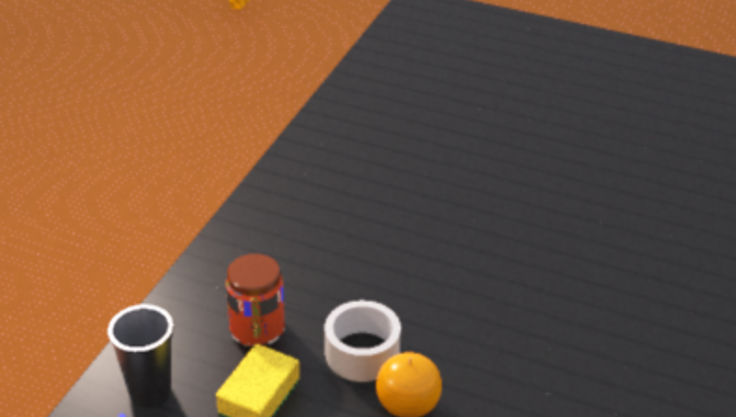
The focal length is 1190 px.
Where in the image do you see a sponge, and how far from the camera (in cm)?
(258,388), 144.3 cm

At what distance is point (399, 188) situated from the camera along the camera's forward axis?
1.802m

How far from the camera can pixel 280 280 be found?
151.6 cm

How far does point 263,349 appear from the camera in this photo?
149.2 centimetres

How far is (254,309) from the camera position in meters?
1.499

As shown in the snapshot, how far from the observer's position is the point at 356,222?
68.53 inches

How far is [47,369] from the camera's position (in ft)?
8.815

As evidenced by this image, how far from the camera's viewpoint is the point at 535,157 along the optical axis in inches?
73.48

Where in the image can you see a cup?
(144, 363)

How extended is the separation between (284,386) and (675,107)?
0.889 m

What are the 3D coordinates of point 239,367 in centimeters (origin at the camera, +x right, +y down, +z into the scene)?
(-15.8, 19.5, 146.8)

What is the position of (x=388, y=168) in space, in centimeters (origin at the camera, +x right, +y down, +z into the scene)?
(3.1, -6.2, 184.0)

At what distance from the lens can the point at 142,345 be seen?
147.2cm
